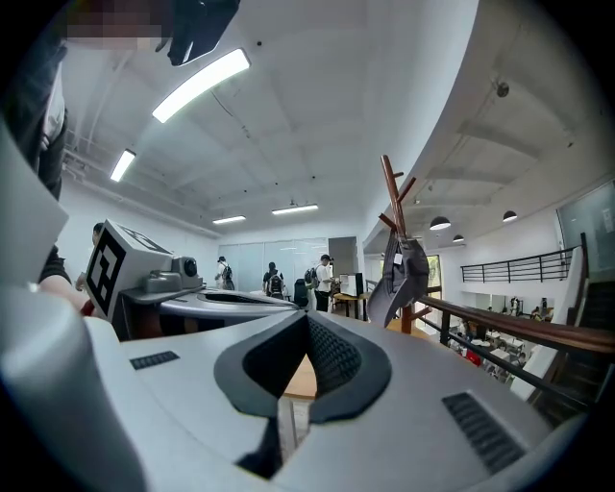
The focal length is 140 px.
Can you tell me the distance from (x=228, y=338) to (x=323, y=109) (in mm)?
2877

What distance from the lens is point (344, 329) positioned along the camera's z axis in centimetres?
7.7

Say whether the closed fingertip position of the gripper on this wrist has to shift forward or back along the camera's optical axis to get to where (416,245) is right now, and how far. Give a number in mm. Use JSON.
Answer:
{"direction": "forward", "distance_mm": 260}

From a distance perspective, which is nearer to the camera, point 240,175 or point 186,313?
point 186,313

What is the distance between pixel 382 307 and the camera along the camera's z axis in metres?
0.387

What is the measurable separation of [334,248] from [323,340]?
4.589m

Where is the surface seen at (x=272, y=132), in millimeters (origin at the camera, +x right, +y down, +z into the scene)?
(-649, -2046, 2245)

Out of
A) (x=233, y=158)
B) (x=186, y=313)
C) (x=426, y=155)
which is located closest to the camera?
(x=186, y=313)

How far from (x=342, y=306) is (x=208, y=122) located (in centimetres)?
518.5

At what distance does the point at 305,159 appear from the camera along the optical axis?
3005mm

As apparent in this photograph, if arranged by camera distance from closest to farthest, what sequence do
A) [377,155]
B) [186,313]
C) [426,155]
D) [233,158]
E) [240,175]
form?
[186,313] < [426,155] < [377,155] < [233,158] < [240,175]

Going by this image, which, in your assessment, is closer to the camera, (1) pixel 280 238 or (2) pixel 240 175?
(2) pixel 240 175

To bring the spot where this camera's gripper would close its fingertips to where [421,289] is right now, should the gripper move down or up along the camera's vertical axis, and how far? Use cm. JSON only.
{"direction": "down", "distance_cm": 7.1}

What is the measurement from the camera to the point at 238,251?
196.06 inches

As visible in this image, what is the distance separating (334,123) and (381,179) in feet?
4.244

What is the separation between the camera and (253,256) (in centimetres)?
483.0

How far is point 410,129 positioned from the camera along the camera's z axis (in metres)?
0.911

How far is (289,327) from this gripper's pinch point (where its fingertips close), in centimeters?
2.2

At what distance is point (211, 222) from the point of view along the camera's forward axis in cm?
479.6

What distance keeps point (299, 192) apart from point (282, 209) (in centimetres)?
103.3

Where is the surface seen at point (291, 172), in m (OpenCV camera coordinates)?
(-0.405, -1.778, 3.398)

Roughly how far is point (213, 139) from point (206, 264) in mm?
4298

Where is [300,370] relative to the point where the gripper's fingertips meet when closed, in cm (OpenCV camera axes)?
(-3.5, 64.5, 54.9)

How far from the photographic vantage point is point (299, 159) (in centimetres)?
297.1

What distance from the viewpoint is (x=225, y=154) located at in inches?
101.50

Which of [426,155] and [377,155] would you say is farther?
[377,155]

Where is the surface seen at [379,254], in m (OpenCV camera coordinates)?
(2.648, 0.380, 5.108)
